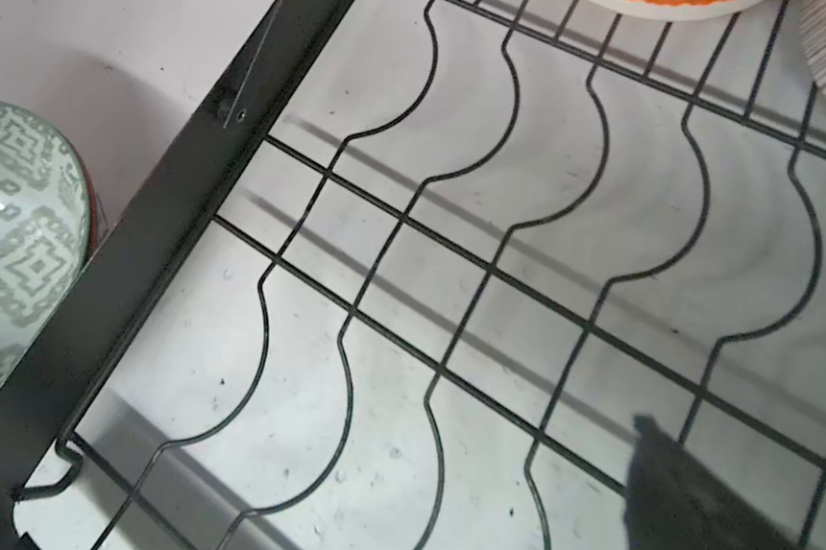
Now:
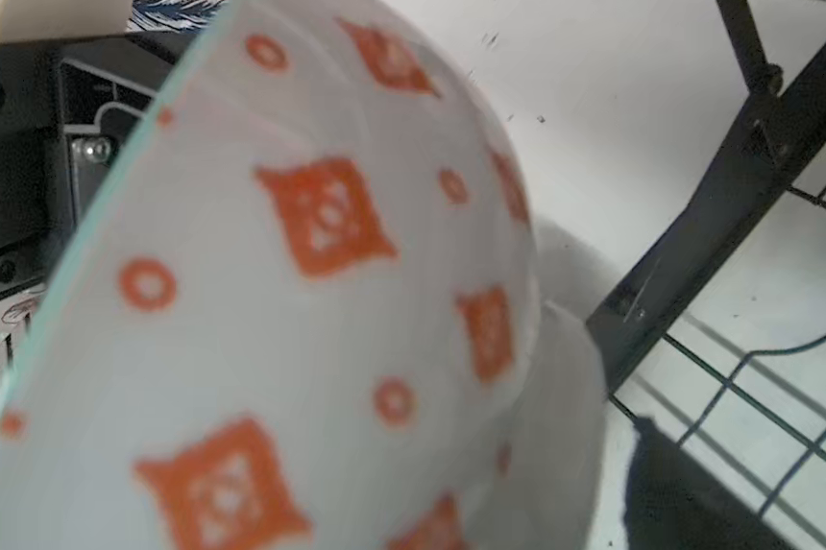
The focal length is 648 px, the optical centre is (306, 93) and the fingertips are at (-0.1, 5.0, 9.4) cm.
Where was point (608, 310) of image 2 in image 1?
[206, 119]
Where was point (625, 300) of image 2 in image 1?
[224, 103]
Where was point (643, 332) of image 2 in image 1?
[245, 136]
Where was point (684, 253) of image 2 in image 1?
[284, 41]
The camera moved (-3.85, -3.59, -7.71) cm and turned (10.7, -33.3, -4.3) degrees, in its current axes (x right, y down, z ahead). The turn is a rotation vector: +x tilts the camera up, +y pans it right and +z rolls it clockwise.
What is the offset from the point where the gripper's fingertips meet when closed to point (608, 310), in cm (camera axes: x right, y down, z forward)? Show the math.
Match in image 1: (206, 119)
Lens distortion: small, but non-square pixels can throw off triangulation
Estimated depth ≈ 28.2 cm
Right of the camera ≈ 13.2 cm
Down from the camera ≈ 8.8 cm
Offset = (right, down, depth) - fingertips = (13.2, 8.8, 28.2) - (-0.1, 5.0, 9.4) = (13.3, 3.8, 18.8) cm
Is that point where the fingertips would close? no
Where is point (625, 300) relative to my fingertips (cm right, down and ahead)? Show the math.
Match in image 1: (224, 103)
Lens distortion: small, but non-square pixels can throw off triangulation
Estimated depth ≈ 28.0 cm
Right of the camera ≈ 13.8 cm
Down from the camera ≈ 8.4 cm
Offset = (right, down, depth) - fingertips = (13.8, 8.4, 28.0) - (-0.1, 5.0, 9.4) = (13.9, 3.4, 18.6) cm
Is that point where the fingertips would close? no
